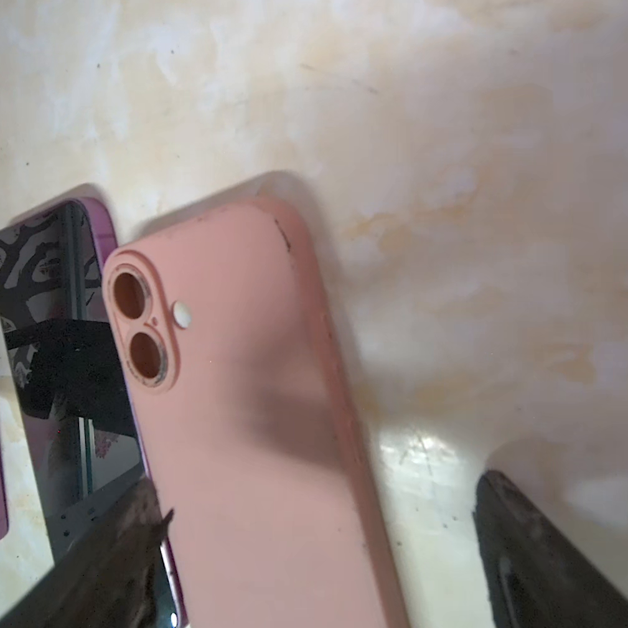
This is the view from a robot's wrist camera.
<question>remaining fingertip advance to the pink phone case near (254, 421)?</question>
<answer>0.023 m</answer>
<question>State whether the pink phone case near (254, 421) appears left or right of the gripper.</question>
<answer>left</answer>
